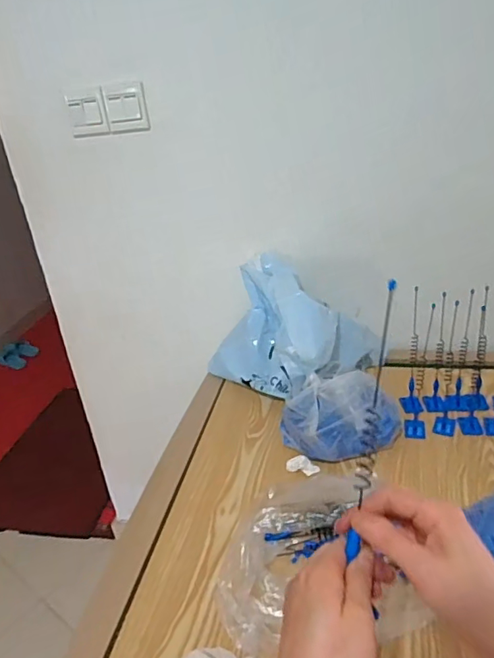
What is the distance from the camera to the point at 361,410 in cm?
83.0

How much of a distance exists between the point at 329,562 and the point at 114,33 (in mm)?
1013

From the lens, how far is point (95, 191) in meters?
1.174

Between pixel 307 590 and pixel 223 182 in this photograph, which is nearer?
pixel 307 590

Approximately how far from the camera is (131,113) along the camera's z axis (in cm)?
104.2

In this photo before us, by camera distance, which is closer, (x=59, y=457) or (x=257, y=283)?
(x=257, y=283)

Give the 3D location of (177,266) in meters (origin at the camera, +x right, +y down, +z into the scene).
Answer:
(-0.180, -0.163, 1.297)

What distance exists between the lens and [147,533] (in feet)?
2.510

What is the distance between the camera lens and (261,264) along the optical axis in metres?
1.133

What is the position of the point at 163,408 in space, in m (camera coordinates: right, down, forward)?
(-0.242, 0.231, 1.453)

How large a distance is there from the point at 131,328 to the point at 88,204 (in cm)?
35.5

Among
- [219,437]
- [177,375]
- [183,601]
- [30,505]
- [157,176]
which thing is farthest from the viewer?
[30,505]

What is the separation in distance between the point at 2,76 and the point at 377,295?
94.2 cm

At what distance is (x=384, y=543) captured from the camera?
0.327 m

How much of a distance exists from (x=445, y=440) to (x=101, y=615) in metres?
0.595

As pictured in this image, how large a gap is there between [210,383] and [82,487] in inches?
52.08

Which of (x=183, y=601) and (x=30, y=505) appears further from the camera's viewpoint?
(x=30, y=505)

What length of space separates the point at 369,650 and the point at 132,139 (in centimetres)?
104.4

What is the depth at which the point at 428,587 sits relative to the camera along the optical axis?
1.023 feet

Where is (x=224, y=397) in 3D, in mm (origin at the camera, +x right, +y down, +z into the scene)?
(-46, 144, 1047)

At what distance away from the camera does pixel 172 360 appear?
141.3 centimetres

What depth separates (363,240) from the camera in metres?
1.132

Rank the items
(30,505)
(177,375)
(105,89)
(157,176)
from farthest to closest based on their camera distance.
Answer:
(30,505) > (177,375) > (157,176) > (105,89)
